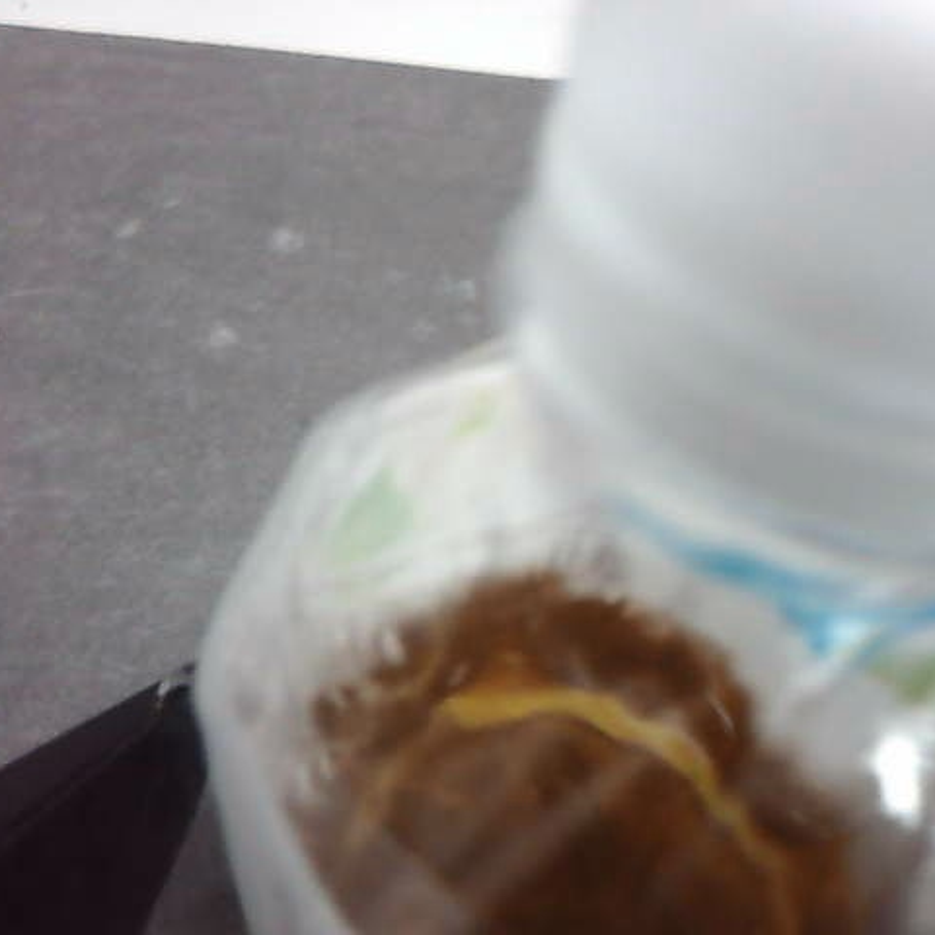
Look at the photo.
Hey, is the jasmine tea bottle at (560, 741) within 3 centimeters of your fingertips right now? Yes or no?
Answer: no
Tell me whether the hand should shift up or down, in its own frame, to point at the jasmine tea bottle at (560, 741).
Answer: down
